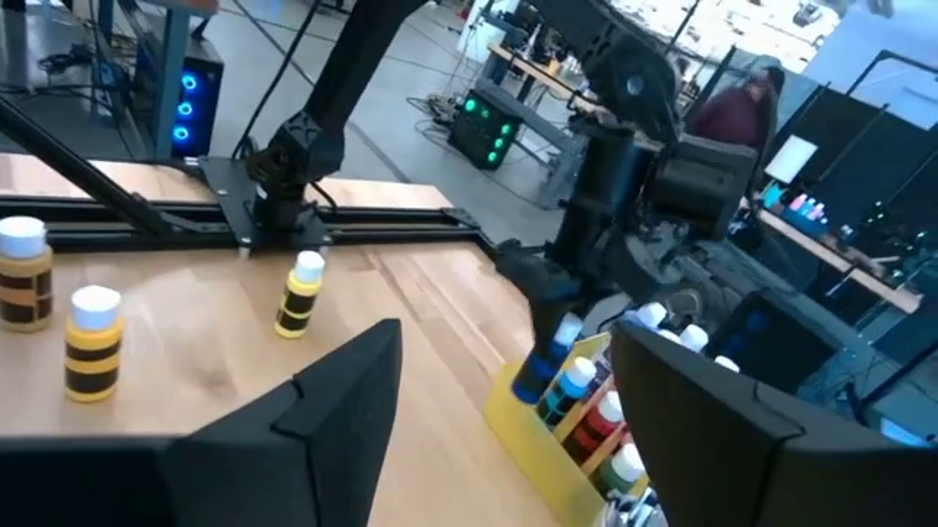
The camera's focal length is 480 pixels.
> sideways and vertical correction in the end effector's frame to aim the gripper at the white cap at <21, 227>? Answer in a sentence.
It's 13.9 in to the left and 1.9 in down.
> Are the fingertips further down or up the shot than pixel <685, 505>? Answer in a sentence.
In the shot, the fingertips appear further up.
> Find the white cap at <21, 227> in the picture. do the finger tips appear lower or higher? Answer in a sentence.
The finger tips are lower in the picture.
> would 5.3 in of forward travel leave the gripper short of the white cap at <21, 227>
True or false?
true
